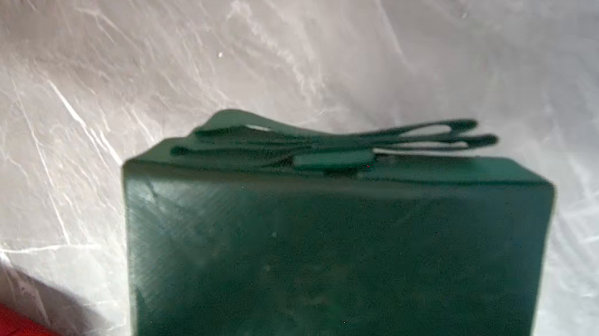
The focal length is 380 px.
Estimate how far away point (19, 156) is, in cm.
22.2
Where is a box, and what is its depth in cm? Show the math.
Position in the image: (337, 260)
Opposite edges: (132, 296), (536, 296)
Size in pixels = 536 − 132 = 404 px
True size ≈ 8.0 cm
Depth = focal length × true size ÷ size in pixels = 380 × 8.0 ÷ 404 = 7.5 cm
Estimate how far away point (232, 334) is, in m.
0.077
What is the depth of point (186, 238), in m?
0.074
